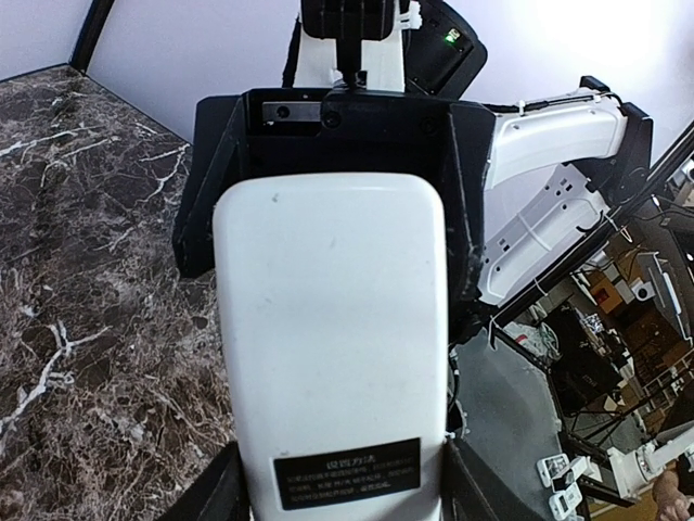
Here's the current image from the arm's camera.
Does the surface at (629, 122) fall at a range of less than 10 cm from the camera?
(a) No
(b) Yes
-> a
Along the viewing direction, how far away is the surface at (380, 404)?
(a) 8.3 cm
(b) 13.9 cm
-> a
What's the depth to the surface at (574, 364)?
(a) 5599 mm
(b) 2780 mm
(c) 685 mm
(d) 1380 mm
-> b
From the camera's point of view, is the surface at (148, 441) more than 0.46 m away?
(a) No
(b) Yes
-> a
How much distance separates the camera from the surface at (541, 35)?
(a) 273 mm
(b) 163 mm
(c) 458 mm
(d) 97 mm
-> c
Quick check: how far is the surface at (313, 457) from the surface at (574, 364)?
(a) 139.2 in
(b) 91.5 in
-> a
